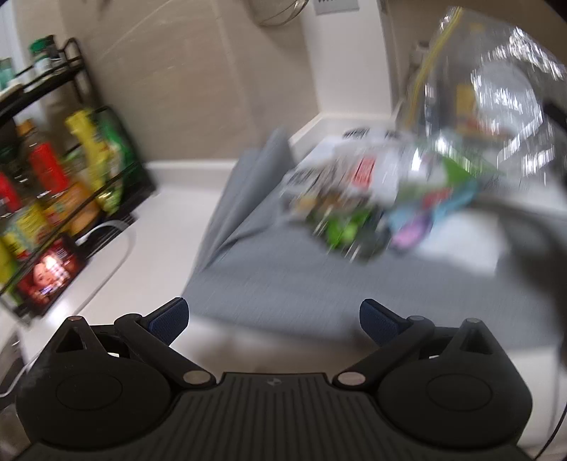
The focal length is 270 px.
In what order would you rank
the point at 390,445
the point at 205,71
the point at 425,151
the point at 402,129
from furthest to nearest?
the point at 402,129
the point at 205,71
the point at 425,151
the point at 390,445

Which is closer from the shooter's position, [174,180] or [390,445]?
[390,445]

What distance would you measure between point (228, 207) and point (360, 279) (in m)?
0.176

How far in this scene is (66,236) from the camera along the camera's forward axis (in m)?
0.359

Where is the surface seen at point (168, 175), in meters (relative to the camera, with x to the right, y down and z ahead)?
(-0.217, -0.120, 0.484)

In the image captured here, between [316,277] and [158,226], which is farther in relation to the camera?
[158,226]

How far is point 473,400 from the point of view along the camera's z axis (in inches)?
1.54

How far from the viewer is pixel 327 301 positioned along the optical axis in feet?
0.722

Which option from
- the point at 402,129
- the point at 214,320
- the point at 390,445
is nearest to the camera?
the point at 390,445

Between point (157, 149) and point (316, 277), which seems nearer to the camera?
point (316, 277)

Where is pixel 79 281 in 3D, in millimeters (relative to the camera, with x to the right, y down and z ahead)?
(-346, 78, 361)

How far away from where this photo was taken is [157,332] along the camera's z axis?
102mm

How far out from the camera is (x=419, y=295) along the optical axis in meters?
0.202

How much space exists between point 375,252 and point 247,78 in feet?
0.870

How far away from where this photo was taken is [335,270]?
0.247 meters

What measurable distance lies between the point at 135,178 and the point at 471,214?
1.900 ft

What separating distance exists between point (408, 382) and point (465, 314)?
0.581 feet

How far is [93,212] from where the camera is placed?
0.412m

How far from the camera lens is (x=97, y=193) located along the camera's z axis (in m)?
0.403

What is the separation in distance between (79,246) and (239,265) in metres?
0.334

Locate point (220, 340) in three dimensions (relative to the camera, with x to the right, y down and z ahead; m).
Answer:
(-0.054, 0.099, 0.233)

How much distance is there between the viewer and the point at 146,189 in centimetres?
50.3

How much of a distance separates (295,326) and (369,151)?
0.552ft
